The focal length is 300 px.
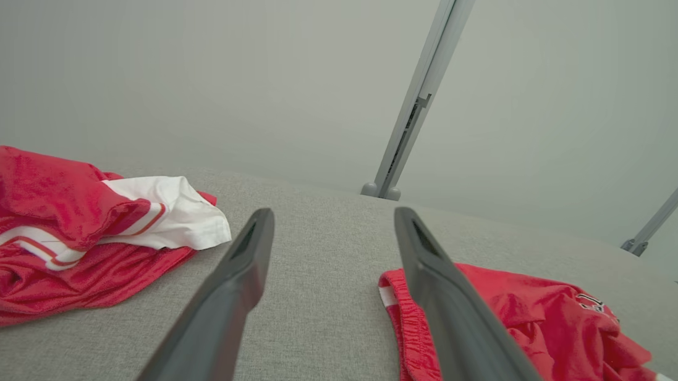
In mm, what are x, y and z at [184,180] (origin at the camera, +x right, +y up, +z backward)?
(-134, 9, -262)

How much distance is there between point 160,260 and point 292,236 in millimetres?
132

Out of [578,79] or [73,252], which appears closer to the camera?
[73,252]

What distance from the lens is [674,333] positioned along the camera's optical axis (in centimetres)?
36.6

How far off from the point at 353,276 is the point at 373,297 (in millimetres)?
30

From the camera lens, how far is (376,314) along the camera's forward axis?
267mm

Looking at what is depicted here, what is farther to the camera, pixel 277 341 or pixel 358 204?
pixel 358 204

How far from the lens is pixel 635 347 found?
237mm

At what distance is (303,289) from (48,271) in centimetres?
18.1

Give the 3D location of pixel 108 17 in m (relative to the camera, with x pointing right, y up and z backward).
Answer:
(-0.463, 0.348, -0.594)

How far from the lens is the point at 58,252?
19.7cm

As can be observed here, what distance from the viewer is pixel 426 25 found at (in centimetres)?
65.9

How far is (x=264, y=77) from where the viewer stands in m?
0.680

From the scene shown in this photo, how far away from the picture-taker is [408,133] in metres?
0.784

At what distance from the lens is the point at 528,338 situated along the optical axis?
23.4cm

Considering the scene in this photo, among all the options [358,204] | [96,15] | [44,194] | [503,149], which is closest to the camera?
[44,194]

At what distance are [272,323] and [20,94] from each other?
837mm

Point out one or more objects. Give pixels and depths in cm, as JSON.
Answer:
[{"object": "post", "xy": [415, 113], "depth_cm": 75.9}]
